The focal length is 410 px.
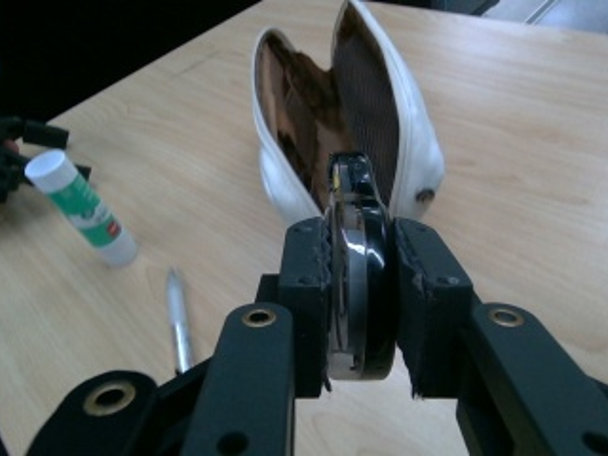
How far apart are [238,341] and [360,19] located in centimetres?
26.1

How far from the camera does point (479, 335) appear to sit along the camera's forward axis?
66 millimetres

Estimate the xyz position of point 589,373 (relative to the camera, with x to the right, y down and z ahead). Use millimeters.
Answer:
(147, 75, 204)

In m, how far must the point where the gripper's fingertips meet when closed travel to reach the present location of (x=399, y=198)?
0.10

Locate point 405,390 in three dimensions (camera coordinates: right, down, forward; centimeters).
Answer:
(5.5, 8.8, 22.0)

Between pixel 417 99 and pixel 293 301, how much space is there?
0.564 feet

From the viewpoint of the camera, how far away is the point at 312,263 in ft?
0.27

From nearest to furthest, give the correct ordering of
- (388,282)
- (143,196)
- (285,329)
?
(285,329) → (388,282) → (143,196)

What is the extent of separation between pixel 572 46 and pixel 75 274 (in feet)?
1.68

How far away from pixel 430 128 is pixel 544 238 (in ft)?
0.41

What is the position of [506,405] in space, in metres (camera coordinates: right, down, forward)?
(0.028, 0.025, 0.055)

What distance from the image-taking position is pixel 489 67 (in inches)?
16.20

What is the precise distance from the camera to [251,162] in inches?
15.11

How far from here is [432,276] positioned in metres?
0.07

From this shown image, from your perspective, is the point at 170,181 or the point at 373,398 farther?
the point at 170,181

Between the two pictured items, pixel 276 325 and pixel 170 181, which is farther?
pixel 170 181

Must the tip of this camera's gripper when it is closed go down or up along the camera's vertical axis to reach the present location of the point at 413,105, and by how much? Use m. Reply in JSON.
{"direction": "up", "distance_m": 0.068}

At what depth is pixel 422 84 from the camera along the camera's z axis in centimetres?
41.4

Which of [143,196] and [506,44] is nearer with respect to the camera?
[143,196]

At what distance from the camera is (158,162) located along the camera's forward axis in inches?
16.33

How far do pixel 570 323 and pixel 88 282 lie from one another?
0.33 meters

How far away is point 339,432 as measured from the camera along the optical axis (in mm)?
213

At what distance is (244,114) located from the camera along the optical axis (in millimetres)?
443

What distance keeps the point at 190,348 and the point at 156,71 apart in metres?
0.43

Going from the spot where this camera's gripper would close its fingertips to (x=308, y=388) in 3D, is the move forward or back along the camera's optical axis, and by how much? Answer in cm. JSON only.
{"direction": "back", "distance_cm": 3.3}

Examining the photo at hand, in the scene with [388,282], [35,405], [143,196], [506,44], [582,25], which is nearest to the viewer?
[388,282]

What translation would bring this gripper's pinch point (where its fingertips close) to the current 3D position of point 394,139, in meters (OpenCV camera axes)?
(0.032, -0.052, 0.098)
